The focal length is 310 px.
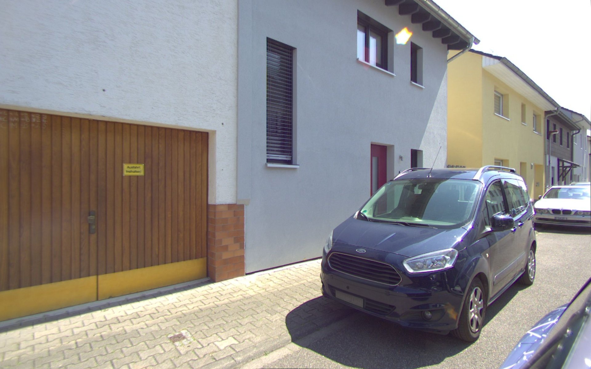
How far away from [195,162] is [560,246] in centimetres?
843

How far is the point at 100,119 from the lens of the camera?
3.79 metres

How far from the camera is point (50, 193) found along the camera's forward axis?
348 cm

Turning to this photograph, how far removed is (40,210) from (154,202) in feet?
3.96

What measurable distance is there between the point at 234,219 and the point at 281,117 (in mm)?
2340

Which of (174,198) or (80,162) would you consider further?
(174,198)

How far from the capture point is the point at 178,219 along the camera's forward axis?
4.43 metres

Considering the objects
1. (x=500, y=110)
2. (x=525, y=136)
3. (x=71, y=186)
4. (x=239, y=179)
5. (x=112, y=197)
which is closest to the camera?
(x=71, y=186)

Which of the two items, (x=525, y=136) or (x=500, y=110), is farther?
(x=525, y=136)

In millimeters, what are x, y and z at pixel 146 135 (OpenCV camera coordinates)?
(-1985, -596, 4196)

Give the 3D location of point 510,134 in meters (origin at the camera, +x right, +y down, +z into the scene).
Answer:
(9.66, -1.98, 13.46)

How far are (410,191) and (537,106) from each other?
1683 centimetres

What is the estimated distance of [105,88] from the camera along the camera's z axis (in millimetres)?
3638

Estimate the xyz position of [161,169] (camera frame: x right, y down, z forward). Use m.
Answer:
(-1.83, -0.15, 4.31)

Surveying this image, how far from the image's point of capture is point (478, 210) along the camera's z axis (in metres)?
3.32

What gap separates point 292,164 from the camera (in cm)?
541

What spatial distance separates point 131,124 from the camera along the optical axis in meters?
4.06

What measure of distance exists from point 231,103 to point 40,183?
8.44 feet

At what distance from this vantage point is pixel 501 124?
498 inches

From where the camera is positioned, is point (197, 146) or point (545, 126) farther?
point (545, 126)

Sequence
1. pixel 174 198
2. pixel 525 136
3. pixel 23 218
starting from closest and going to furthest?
pixel 23 218 → pixel 174 198 → pixel 525 136

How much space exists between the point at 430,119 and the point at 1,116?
9164 mm

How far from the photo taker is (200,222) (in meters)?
4.65
